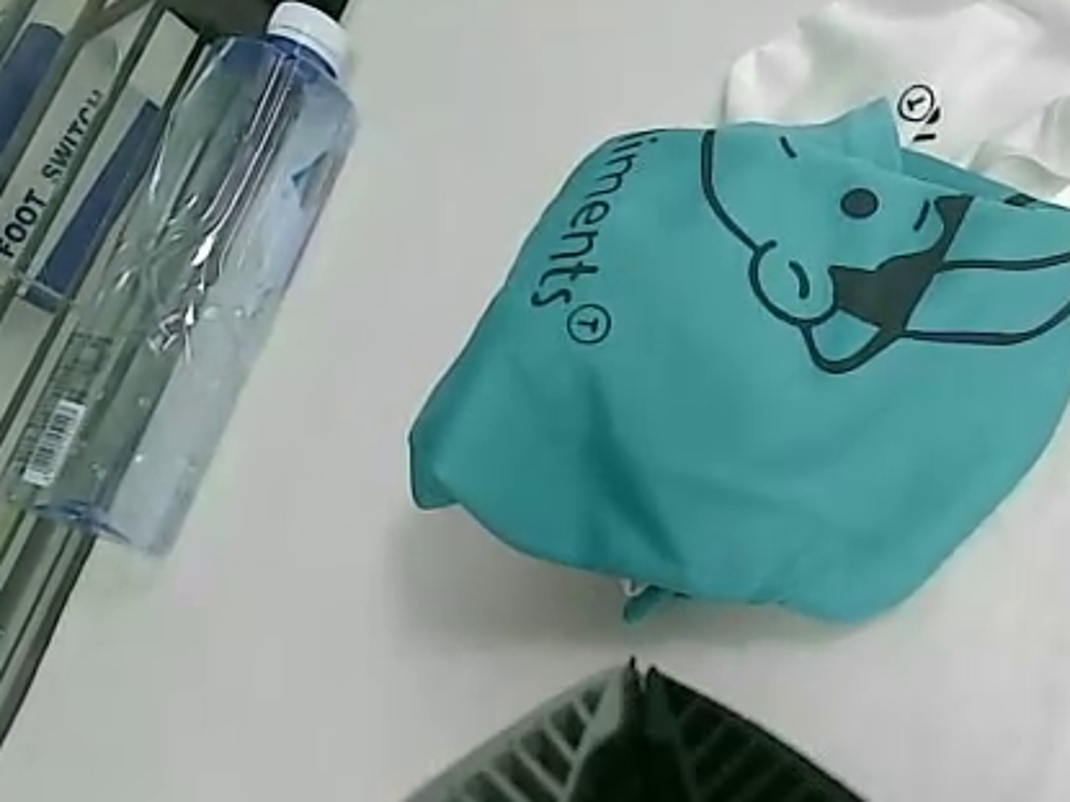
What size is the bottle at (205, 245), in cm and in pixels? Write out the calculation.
True span ~ 23.3 cm
Edge pixels: (80, 526), (311, 10)
Apparent span = sqrt((311 - 80)**2 + (526 - 10)**2) = 565 px
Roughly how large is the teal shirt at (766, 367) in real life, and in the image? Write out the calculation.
True span ~ 15.8 cm
Edge pixels: (529, 237), (1001, 497)
Apparent span = sqrt((1001 - 529)**2 + (497 - 237)**2) = 539 px
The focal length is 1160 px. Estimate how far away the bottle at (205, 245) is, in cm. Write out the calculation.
Distance from the camera = focal length * true span / apparent span = 1160 * 23.3 / 565 = 47.8 cm
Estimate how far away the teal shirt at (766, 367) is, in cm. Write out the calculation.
Distance from the camera = focal length * true span / apparent span = 1160 * 15.8 / 539 = 34.0 cm
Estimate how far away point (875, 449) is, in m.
0.308
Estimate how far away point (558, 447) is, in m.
0.314
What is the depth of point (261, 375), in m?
0.480
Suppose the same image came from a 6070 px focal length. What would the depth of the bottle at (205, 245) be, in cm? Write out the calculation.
Distance from the camera = focal length * true span / apparent span = 6070 * 23.3 / 565 = 250.3 cm
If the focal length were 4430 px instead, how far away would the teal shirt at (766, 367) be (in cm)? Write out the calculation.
Distance from the camera = focal length * true span / apparent span = 4430 * 15.8 / 539 = 129.9 cm
